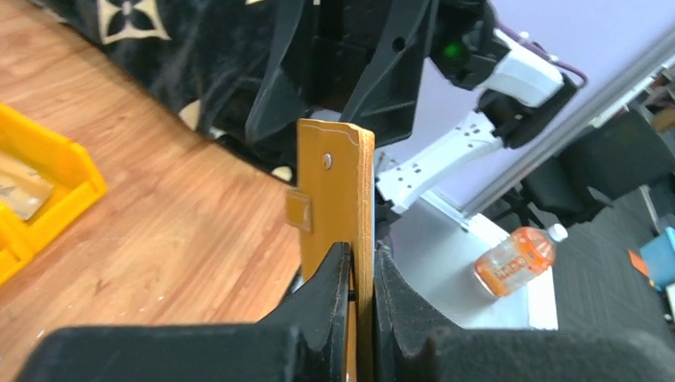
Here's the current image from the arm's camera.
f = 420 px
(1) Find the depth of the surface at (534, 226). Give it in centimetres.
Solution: 253.4 centimetres
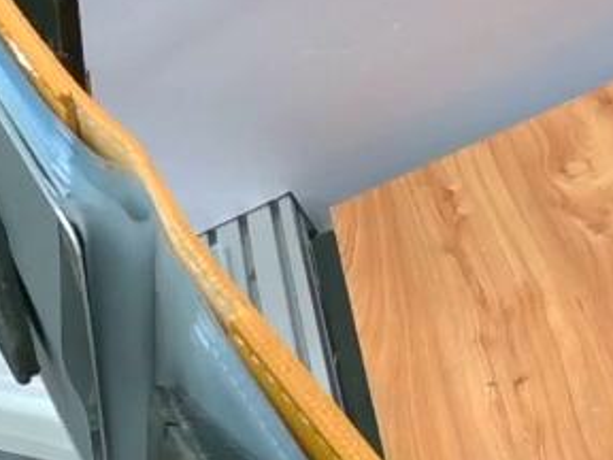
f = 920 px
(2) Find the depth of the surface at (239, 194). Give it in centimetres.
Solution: 78.9 centimetres
